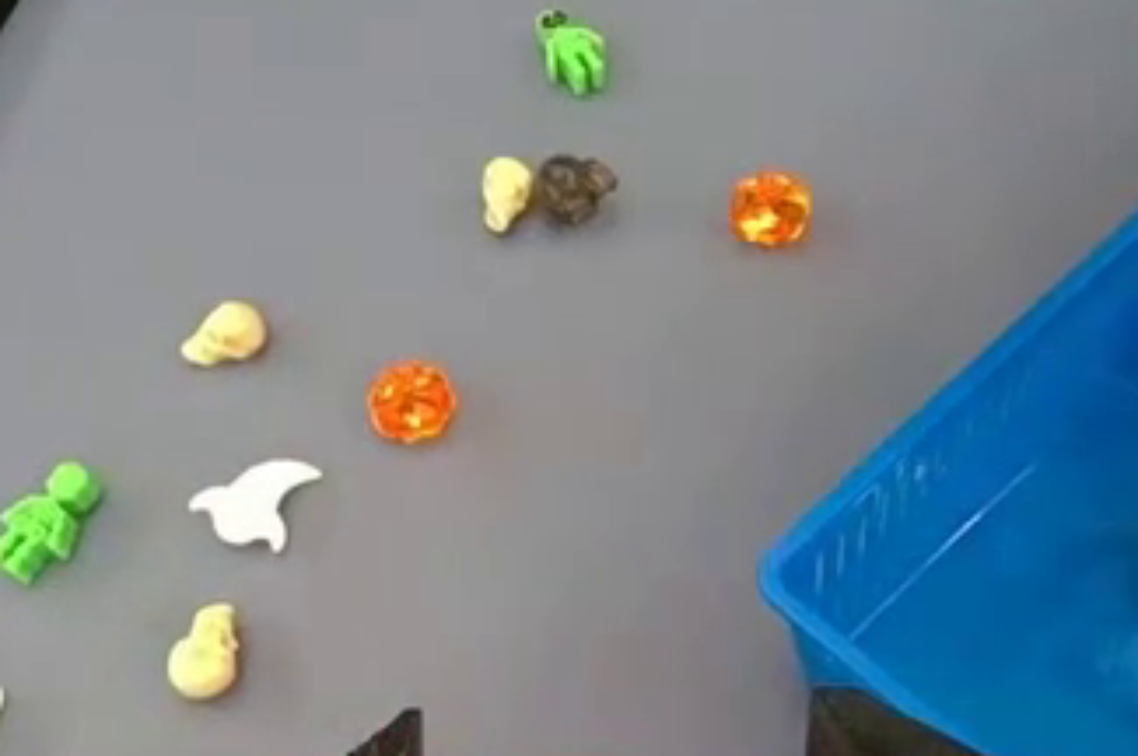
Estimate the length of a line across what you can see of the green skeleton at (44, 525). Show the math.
Real size: about 3.4 cm
Endpoints: (2, 568), (94, 476)
Size in pixels = sqrt((94 - 2)^2 + (568 - 476)^2) = 130 px
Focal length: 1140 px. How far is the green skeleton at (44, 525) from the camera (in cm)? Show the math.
Distance = focal length * real size / size in pixels = 1140 * 3.4 / 130 = 29.8 cm
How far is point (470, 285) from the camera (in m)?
0.341
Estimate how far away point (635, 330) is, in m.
0.327
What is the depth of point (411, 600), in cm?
29.3
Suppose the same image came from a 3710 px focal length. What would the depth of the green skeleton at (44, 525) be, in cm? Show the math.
Distance = focal length * real size / size in pixels = 3710 * 3.4 / 130 = 97.0 cm
